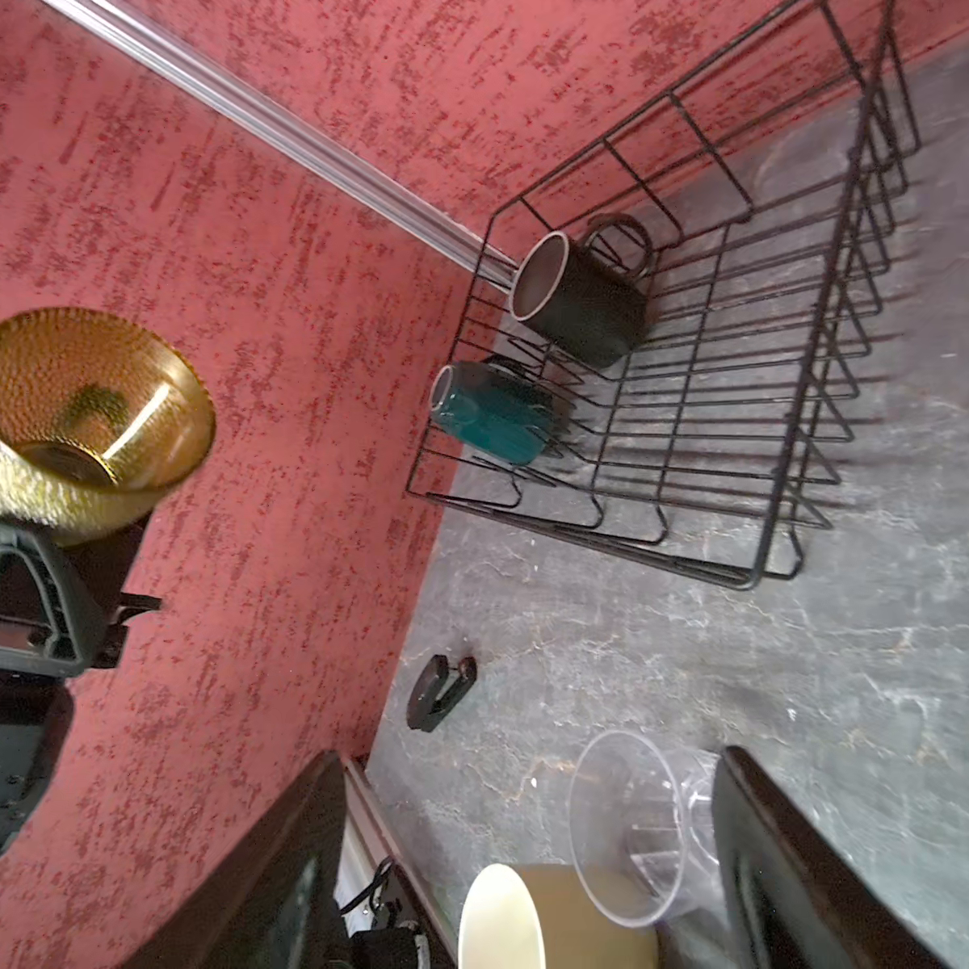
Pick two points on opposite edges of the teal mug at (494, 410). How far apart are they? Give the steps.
Real size: about 8.0 cm
Opposite edges: (477, 448), (513, 373)
Size in pixels = sqrt((513 - 477)^2 + (448 - 373)^2) = 83 px
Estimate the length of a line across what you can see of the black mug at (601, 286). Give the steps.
Real size: about 11.6 cm
Opposite edges: (537, 243), (645, 316)
Size in pixels = sqrt((645 - 537)^2 + (316 - 243)^2) = 130 px
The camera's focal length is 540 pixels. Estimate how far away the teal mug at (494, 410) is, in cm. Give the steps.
Depth = focal length * real size / size in pixels = 540 * 8.0 / 83 = 52.0 cm
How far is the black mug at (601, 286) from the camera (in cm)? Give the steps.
Depth = focal length * real size / size in pixels = 540 * 11.6 / 130 = 48.2 cm
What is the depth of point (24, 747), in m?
0.30
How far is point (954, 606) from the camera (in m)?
0.28
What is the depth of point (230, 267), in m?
0.69
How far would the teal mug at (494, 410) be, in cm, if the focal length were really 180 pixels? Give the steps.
Depth = focal length * real size / size in pixels = 180 * 8.0 / 83 = 17.3 cm
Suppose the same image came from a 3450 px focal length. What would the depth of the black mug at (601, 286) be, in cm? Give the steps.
Depth = focal length * real size / size in pixels = 3450 * 11.6 / 130 = 307.8 cm
